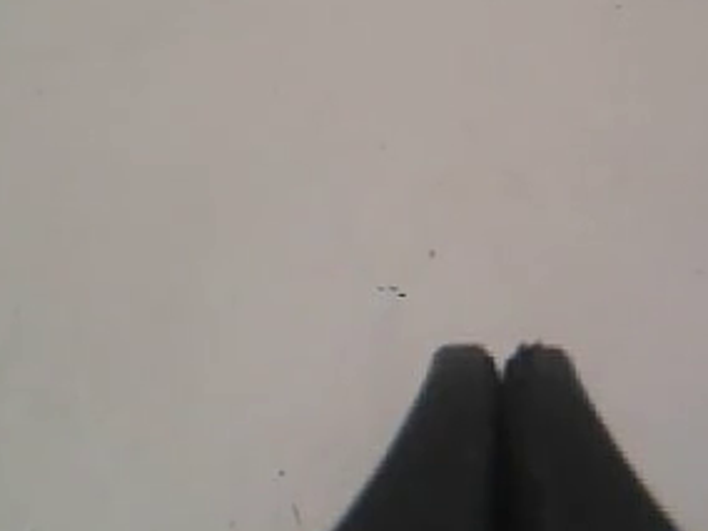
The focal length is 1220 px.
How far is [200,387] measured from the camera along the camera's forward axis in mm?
333

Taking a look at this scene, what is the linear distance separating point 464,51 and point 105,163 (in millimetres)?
124

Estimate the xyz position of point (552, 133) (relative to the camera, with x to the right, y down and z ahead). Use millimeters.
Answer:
(61, -40, 374)

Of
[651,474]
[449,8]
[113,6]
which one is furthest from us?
[113,6]

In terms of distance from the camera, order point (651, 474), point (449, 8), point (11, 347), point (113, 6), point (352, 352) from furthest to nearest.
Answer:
point (113, 6)
point (449, 8)
point (11, 347)
point (352, 352)
point (651, 474)

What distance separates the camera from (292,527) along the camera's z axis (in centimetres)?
29.8

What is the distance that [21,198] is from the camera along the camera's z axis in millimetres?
406

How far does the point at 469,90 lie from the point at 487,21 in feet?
0.130

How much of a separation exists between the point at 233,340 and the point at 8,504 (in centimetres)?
6.6

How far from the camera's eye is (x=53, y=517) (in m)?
0.316

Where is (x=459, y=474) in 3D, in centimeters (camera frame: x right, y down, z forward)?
(0.8, 1.5, 9.3)

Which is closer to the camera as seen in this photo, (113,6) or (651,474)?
(651,474)

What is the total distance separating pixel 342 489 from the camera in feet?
0.989

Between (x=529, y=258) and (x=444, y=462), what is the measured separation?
249mm

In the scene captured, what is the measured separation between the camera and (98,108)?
17.03 inches

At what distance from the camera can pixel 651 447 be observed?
0.289m

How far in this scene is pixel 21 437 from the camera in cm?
33.6

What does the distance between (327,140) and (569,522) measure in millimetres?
314

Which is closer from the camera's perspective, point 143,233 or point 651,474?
point 651,474

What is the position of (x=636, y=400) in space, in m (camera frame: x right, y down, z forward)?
(0.069, 0.033, 0.299)

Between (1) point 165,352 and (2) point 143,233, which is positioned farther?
(2) point 143,233

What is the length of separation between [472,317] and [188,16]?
0.642 ft

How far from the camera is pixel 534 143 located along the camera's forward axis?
0.372m
